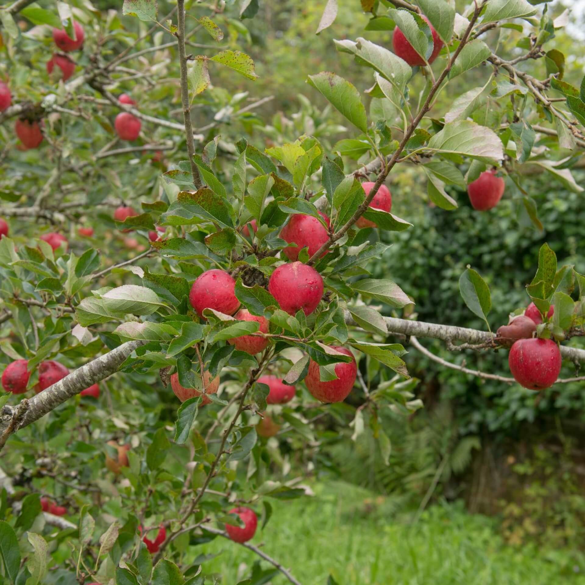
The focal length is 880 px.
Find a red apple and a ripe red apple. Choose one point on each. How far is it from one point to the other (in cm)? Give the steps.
Red apple: pixel (296, 288), depth ≈ 95.7 cm
Ripe red apple: pixel (333, 385), depth ≈ 107.9 cm
Difference in the image plane ≈ 12.7 cm
Depth difference = 107.9 − 95.7 = 12.2 cm
Distance = √(difference in the image plane² + depth difference²) = √(12.7² + 12.2²) = 17.6 cm
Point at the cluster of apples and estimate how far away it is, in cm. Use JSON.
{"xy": [530, 350], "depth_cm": 113.4}
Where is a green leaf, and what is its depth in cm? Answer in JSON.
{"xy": [341, 97], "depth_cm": 103.3}
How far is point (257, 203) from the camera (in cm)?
99.3
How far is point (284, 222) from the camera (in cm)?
103.1
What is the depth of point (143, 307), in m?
0.997
